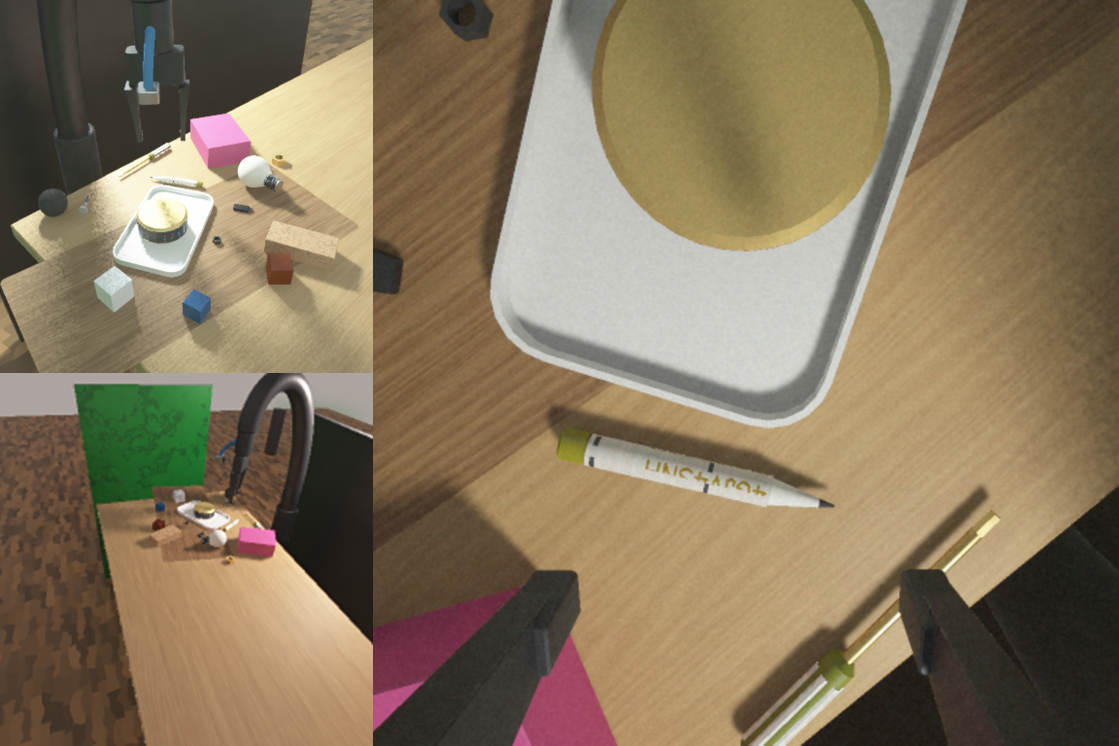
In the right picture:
[request] How far into the scene is the can near column 742, row 113, counting from the camera? Use cm. Roughly is fine.
[reply] 17 centimetres
[request] please estimate depth for the screwdriver near column 841, row 662
Use cm. Roughly is fine.
[reply] 24 centimetres
[request] Find which of point column 521, row 111 and point column 694, row 62 lies farther from the camera.
[reply] point column 521, row 111
[request] From the viewpoint of this shot, is the marker near column 681, row 470 under 30 centimetres away?
[reply] yes
[request] Which is more close to camera, point column 593, row 641 or the tray near column 671, row 289?
[reply] the tray near column 671, row 289
[request] How far do you reckon the can near column 742, row 113 is from the marker near column 681, row 470? Use cm. Roughly is fine.
[reply] 12 centimetres
